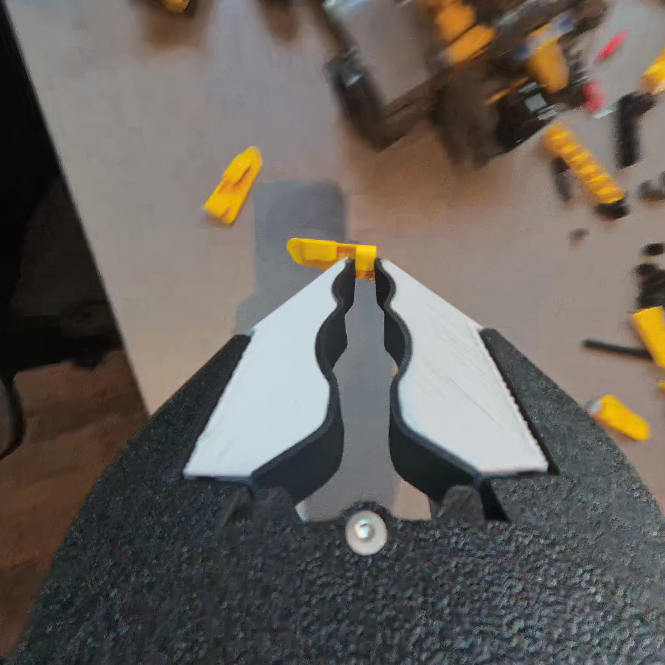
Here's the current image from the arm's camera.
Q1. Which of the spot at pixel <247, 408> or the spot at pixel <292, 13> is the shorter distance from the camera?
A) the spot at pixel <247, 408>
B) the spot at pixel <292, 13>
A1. A) the spot at pixel <247, 408>

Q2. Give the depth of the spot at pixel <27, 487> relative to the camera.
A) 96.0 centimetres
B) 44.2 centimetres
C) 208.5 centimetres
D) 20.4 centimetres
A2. A) 96.0 centimetres

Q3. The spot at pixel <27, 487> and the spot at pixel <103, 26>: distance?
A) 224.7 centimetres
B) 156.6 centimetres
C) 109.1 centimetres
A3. C) 109.1 centimetres

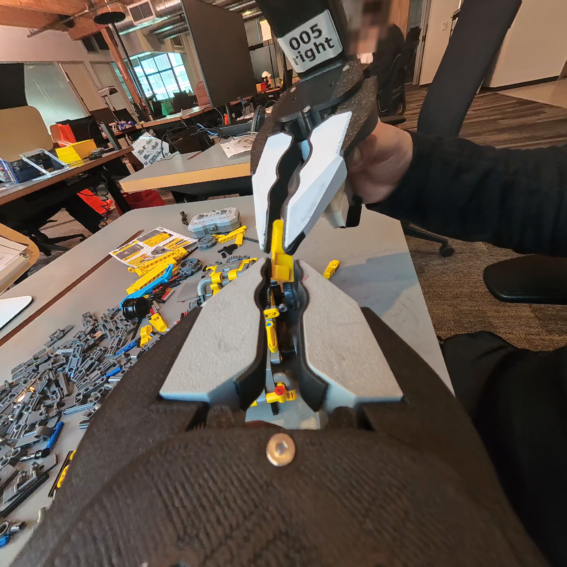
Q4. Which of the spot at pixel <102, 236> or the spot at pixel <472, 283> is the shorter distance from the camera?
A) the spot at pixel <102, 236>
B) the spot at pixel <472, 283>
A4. A) the spot at pixel <102, 236>

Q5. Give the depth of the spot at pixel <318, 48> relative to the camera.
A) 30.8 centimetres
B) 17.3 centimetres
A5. B) 17.3 centimetres

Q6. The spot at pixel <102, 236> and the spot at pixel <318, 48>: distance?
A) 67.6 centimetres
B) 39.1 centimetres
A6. A) 67.6 centimetres

